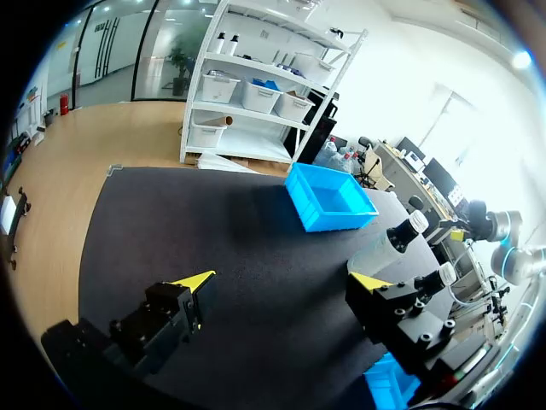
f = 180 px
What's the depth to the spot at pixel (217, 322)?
Around 21.0 cm.
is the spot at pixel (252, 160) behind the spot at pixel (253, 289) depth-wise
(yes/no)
Yes.
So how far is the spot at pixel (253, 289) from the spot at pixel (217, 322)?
Roughly 8.2 cm in a straight line.
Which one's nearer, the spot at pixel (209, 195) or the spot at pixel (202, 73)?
Looks like the spot at pixel (209, 195).
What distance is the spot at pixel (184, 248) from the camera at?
Looks like 26.2 cm.
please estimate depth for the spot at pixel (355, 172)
I'd say 200.8 cm.
